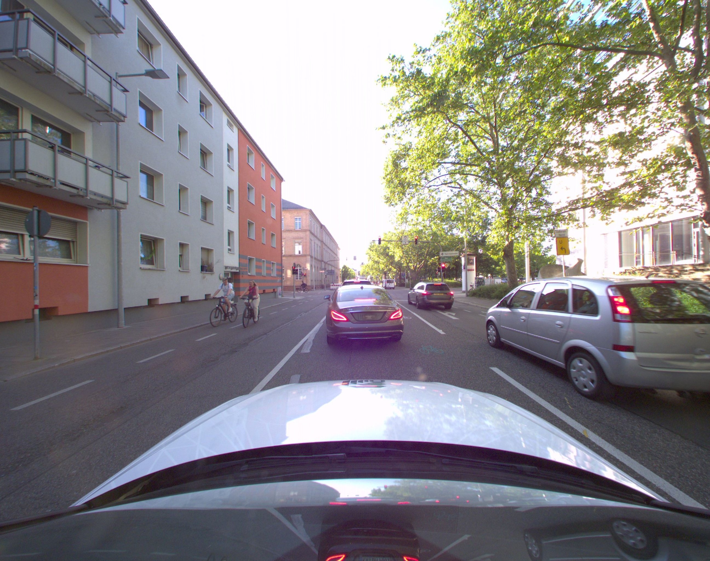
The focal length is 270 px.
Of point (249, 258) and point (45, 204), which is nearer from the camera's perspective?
point (45, 204)

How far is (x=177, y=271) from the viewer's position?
1215 cm

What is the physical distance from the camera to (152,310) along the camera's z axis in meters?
10.9

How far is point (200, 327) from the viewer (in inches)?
390

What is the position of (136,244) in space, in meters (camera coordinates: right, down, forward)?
(-8.40, -1.29, 9.98)

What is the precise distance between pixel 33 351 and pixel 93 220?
4196 mm

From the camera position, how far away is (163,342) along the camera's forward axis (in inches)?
294

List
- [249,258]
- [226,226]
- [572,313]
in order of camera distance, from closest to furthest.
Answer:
[572,313]
[226,226]
[249,258]

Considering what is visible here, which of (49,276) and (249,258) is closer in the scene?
(49,276)

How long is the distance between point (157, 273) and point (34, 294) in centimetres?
415

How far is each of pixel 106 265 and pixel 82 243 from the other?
88 cm

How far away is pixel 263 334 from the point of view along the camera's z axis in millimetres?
8239

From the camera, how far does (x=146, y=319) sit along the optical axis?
34.7 feet

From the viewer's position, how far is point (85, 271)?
813 cm

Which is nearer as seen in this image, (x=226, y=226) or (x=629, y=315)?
(x=629, y=315)

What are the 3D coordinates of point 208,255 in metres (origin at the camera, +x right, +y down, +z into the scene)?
(-8.62, -1.32, 15.14)

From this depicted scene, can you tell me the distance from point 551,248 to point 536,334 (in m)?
53.9

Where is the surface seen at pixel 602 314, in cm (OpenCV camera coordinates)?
(302, 44, 331)

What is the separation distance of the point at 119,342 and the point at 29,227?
3.80 meters

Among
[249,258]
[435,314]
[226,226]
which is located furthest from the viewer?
[249,258]

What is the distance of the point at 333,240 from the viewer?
76378mm

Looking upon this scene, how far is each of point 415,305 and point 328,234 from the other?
51881 millimetres

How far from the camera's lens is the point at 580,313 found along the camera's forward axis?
3691 millimetres
